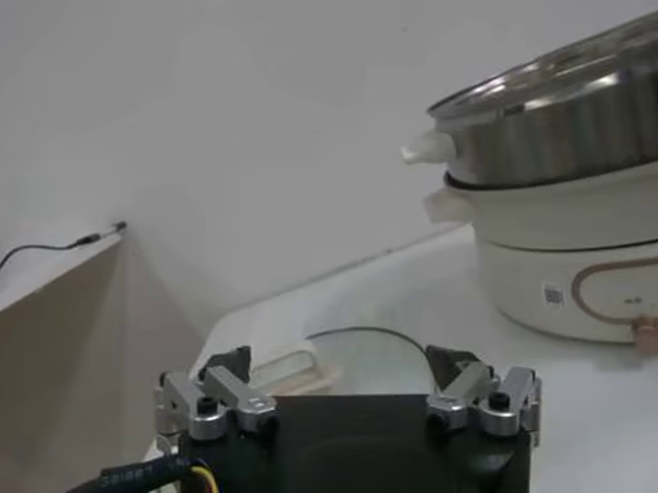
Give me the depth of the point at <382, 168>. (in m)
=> About 0.724 metres from the camera.
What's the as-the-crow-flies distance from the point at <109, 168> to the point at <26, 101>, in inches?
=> I get 6.7 inches.
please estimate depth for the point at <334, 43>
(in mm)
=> That's 669 millimetres.
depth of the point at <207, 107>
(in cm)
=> I'd say 70.4 centimetres.
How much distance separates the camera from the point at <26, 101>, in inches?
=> That's 28.0 inches.
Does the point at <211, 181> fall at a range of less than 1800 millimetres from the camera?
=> yep
